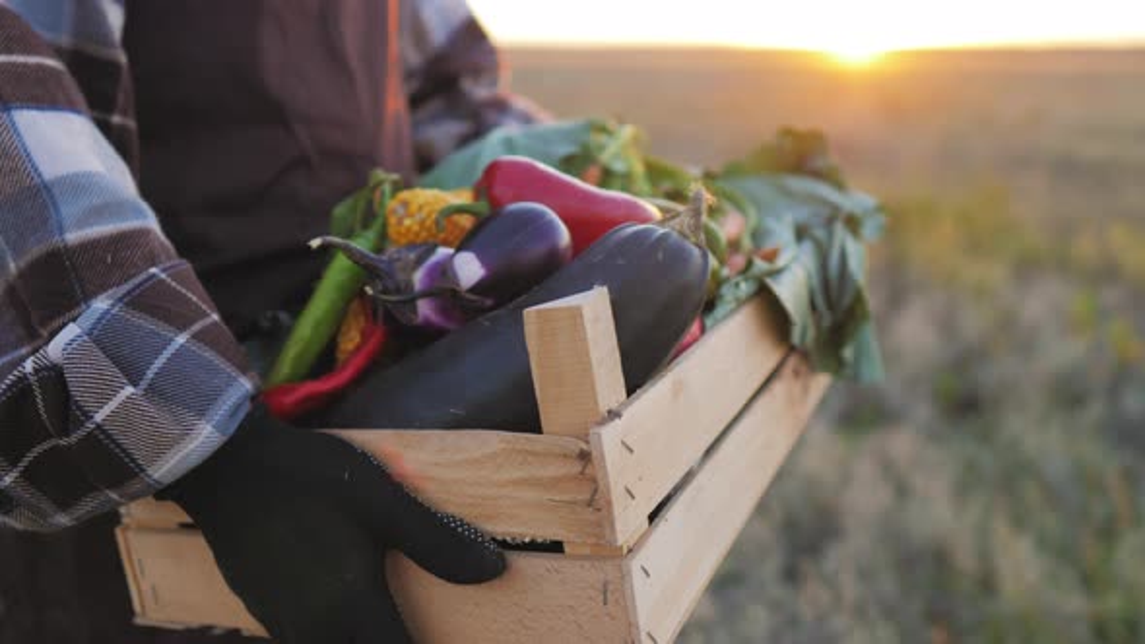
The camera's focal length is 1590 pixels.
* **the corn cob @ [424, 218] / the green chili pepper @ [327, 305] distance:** 3.4 in.
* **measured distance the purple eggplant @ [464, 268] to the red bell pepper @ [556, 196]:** 4.6 in.
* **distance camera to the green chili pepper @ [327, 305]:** 39.4 in.
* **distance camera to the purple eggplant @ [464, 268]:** 37.7 in.
